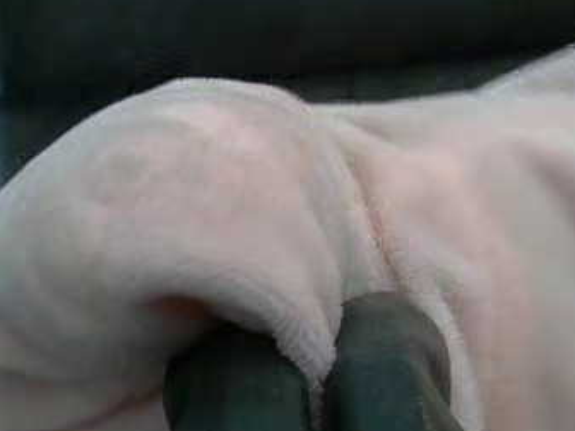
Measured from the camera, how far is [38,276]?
0.08 m

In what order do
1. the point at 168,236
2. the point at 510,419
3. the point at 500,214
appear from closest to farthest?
the point at 168,236
the point at 510,419
the point at 500,214

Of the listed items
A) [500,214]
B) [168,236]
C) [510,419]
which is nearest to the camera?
[168,236]

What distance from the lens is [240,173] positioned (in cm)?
8.3

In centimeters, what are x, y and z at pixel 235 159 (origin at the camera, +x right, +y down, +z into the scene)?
(-0.6, -0.7, 8.4)

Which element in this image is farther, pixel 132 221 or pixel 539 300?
pixel 539 300

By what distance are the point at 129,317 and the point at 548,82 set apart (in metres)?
0.12

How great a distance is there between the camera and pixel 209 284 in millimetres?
72

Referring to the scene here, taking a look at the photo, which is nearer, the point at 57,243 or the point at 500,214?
the point at 57,243

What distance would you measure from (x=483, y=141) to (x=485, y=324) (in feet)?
0.14

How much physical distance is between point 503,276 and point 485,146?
1.23 inches

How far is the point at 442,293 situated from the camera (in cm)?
10.6

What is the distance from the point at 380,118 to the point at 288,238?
0.07 m

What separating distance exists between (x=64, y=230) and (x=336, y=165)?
0.04 m

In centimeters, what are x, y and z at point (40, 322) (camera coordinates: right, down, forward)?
(-3.1, 1.3, 8.4)

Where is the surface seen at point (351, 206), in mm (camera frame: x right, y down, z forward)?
(9, -1, 102)

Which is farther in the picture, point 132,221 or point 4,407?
point 4,407

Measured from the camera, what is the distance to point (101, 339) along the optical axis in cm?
8.3

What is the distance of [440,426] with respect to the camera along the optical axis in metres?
0.06

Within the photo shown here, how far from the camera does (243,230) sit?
7.7 centimetres

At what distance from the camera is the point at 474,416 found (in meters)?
0.10

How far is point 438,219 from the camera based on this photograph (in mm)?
115

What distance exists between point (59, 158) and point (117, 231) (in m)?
0.02
